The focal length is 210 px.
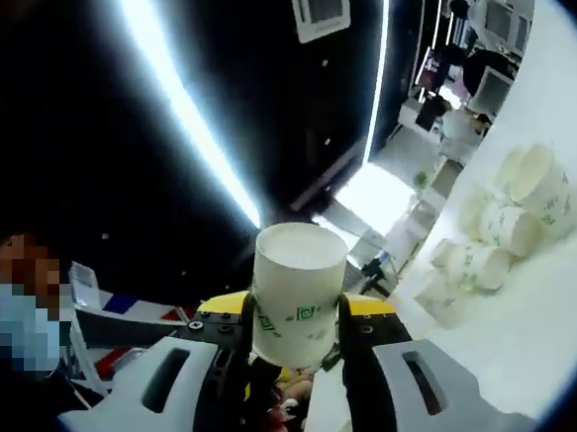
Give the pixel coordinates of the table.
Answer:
(538,346)

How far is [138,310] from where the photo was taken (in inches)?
81.76

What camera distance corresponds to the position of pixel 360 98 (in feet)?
10.890

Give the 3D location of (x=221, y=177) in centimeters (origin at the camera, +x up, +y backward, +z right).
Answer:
(42.5, -224.1, -75.7)

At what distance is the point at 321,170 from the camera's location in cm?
410.1

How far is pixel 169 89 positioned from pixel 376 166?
5181 millimetres

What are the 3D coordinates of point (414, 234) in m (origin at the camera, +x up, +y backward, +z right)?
(-0.463, -4.043, 2.772)

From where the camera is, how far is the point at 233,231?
10.832ft

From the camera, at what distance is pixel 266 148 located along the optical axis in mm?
2626

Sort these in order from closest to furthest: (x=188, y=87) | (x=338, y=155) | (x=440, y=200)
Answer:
(x=188, y=87), (x=440, y=200), (x=338, y=155)

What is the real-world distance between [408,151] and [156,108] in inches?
232.18

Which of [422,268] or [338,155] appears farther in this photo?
[338,155]

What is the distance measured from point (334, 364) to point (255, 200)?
2804 mm

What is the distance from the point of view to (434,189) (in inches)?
116.28

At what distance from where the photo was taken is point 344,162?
4571 millimetres

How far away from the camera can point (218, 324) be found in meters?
0.078

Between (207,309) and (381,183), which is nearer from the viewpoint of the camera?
(207,309)

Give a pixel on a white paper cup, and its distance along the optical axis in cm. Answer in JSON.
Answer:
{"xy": [299, 267], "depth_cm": 9.4}

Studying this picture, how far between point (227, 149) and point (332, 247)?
2311 mm
